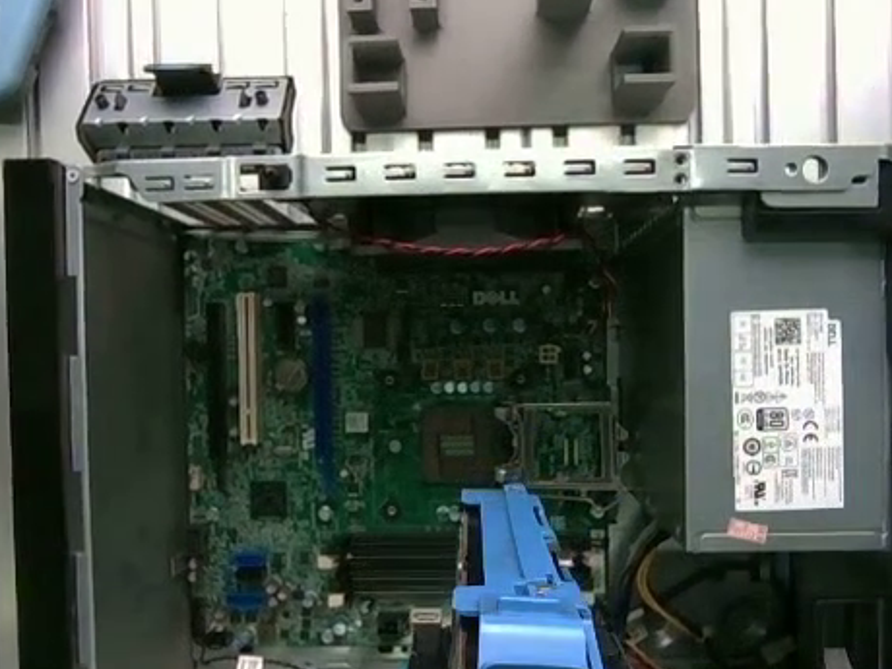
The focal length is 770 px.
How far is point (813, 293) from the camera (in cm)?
29.4
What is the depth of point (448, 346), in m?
0.44
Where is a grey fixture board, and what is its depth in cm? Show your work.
Position in the image: (503, 4)
Opposite edges: (340, 9), (695, 9)
Apparent size = 695 - 340 = 355 px
Real size ≈ 20.6 cm
Depth = focal length × real size / apparent size = 770 × 20.6 / 355 = 44.7 cm
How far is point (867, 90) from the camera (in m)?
0.45
